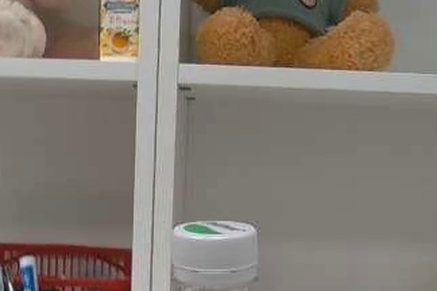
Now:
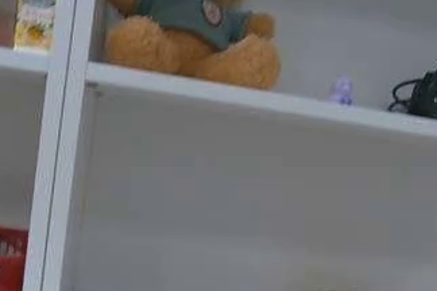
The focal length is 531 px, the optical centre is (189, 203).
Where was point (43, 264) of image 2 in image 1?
[150, 286]
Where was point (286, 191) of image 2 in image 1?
[405, 184]
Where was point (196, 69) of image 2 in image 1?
[295, 57]
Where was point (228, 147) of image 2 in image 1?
[334, 141]
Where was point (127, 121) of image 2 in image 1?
[222, 125]
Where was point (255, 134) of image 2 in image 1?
[364, 123]
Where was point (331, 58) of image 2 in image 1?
out of view
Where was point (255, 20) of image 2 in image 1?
out of view
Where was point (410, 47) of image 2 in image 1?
out of view
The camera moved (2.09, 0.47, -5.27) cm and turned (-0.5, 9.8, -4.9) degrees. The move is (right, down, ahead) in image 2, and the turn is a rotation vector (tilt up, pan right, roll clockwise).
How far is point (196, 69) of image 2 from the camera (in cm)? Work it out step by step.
Same point in image 1: (295, 57)
Lens distortion: small
Without the rotation = (295, 57) rotated by (0.5, -9.8, 4.9) degrees = (215, 61)
Shift in x = 215 - 196 = 19 px
Pixels from centre = 215 - 189 = 26 px
Depth = (focal length * move right - pixels from centre * move ahead) / shift = (531 * 2.09 - 26 * (-5.27)) / 19 = (1109.79 - (-137.02)) / 19 = 1246.81 / 19 = 65.6 cm
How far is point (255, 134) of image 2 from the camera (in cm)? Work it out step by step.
Same point in image 1: (364, 123)
Lens distortion: small
Without the rotation = (364, 123) rotated by (0.5, -9.8, 4.9) degrees = (274, 132)
Shift in x = 274 - 255 = 19 px
Pixels from centre = 274 - 189 = 85 px
Depth = (focal length * move right - pixels from centre * move ahead) / shift = (531 * 2.09 - 85 * (-5.27)) / 19 = (1109.79 - (-447.95)) / 19 = 1557.74 / 19 = 82.0 cm
